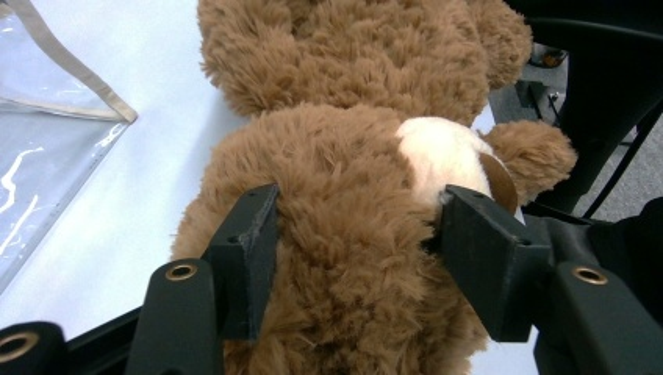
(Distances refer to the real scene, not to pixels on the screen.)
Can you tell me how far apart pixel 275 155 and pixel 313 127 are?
0.049 feet

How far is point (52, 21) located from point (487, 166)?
46.1cm

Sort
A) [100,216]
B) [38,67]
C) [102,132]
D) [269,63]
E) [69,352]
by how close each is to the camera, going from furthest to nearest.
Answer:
[38,67]
[102,132]
[100,216]
[269,63]
[69,352]

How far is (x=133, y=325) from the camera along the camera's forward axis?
0.198 ft

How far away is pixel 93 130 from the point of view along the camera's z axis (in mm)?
261

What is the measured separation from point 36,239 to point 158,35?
0.23m

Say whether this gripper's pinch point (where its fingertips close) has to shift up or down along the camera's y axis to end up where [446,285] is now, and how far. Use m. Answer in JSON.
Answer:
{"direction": "down", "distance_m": 0.018}

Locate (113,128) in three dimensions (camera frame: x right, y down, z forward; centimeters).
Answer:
(-16.9, -4.6, 26.1)

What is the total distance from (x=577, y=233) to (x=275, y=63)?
33.3 cm

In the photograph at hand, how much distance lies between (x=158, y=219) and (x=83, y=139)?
104mm

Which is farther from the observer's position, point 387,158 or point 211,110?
point 211,110

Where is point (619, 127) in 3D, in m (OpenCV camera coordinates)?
(0.319, -0.067, 0.372)

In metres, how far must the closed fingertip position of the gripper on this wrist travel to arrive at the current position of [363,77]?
0.07

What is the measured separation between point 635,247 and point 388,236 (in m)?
0.32

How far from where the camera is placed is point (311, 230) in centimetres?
8.4

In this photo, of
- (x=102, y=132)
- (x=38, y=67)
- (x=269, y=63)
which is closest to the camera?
(x=269, y=63)

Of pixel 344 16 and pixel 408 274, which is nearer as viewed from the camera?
pixel 408 274

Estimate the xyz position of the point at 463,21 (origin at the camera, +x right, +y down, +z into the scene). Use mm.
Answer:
(67, -84, 170)

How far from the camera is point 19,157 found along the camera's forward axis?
245 millimetres

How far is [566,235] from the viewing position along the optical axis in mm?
324

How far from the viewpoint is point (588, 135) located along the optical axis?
38.7 centimetres

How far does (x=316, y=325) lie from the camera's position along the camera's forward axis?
0.08 metres

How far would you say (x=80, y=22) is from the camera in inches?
14.00

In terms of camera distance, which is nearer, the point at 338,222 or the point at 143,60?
the point at 338,222

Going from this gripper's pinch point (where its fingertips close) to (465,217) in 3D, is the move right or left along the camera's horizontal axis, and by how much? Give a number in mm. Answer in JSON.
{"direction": "right", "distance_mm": 22}

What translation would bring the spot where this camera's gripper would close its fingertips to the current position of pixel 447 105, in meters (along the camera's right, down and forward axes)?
(0.046, -0.047, 0.048)

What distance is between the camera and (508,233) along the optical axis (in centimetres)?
6.7
